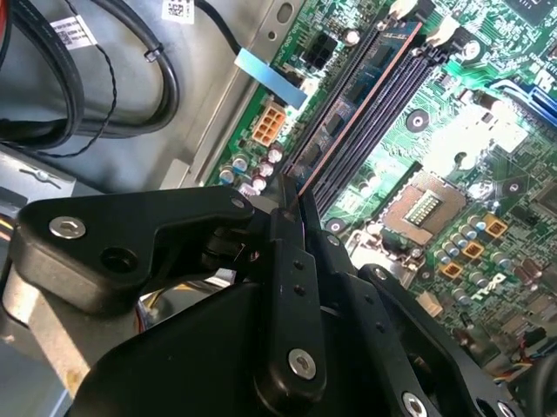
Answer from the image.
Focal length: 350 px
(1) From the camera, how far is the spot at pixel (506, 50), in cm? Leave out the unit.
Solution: 16.4
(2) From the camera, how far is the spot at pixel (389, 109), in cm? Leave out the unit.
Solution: 17.2
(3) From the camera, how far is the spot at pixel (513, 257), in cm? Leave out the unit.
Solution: 22.4
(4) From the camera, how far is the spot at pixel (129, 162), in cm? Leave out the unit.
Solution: 20.1
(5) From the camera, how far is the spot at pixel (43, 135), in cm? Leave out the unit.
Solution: 16.7
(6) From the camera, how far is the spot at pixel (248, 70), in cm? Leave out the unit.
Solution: 15.3
